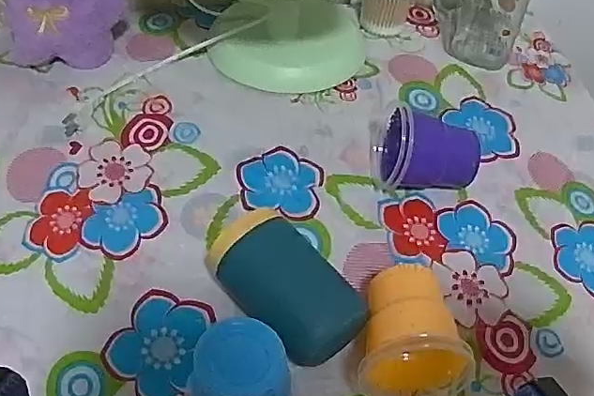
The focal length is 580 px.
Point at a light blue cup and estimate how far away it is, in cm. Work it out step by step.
Location: (239, 392)
Edge pixels: (189, 381), (291, 381)
Size in the image = 291 - 189 = 102 px
True size ≈ 5.9 cm
Distance = focal length * true size / size in the image = 580 * 5.9 / 102 = 33.5 cm
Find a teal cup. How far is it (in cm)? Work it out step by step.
Location: (287, 285)
Edge pixels: (226, 226), (346, 346)
Size in the image = sqrt((346 - 226)^2 + (346 - 226)^2) = 170 px
True size ≈ 11.7 cm
Distance = focal length * true size / size in the image = 580 * 11.7 / 170 = 39.9 cm
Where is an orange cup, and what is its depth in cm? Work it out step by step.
Location: (412, 326)
Edge pixels: (364, 328), (462, 336)
Size in the image = sqrt((462 - 364)^2 + (336 - 328)^2) = 98 px
True size ≈ 6.5 cm
Distance = focal length * true size / size in the image = 580 * 6.5 / 98 = 38.5 cm
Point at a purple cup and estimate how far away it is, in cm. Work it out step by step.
Location: (430, 153)
Edge pixels: (417, 189), (442, 120)
Size in the image = sqrt((442 - 417)^2 + (189 - 120)^2) = 73 px
True size ≈ 6.3 cm
Distance = focal length * true size / size in the image = 580 * 6.3 / 73 = 50.1 cm
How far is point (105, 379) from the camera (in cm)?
38.9
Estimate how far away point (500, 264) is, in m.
0.458
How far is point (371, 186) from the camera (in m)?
0.508
